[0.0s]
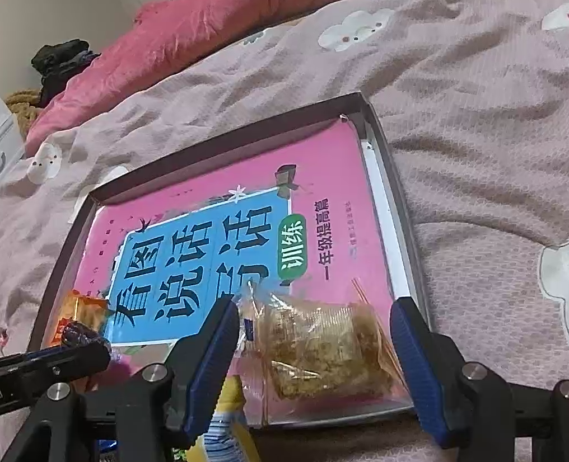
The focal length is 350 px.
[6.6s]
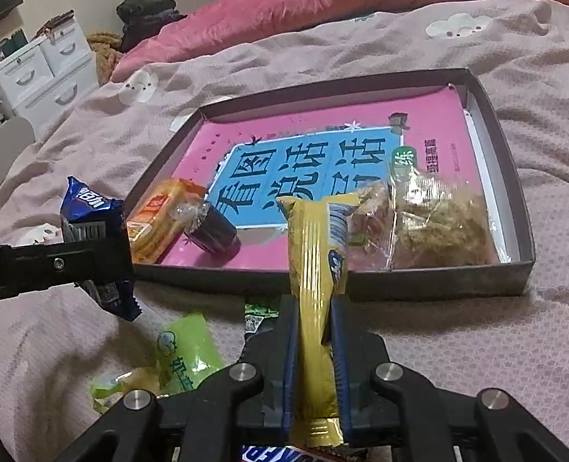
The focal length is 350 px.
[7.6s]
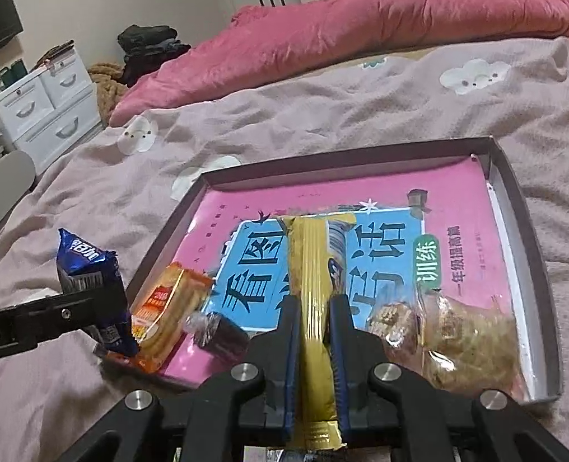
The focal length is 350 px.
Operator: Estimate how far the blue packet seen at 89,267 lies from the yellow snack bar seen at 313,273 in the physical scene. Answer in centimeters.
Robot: approx. 12cm
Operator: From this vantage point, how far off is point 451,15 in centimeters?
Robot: approx. 51cm
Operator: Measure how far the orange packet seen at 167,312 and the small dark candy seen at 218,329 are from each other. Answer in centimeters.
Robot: approx. 6cm
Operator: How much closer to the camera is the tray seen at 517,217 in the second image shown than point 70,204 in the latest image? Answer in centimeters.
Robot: 33cm
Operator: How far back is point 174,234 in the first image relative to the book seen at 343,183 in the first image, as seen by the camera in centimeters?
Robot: approx. 4cm
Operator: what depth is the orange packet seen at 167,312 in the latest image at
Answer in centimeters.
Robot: approx. 24cm
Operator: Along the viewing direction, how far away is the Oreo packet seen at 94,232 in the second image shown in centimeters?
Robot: approx. 15cm
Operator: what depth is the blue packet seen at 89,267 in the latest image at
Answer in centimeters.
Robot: approx. 17cm
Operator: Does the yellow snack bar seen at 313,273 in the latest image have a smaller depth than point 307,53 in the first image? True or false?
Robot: true
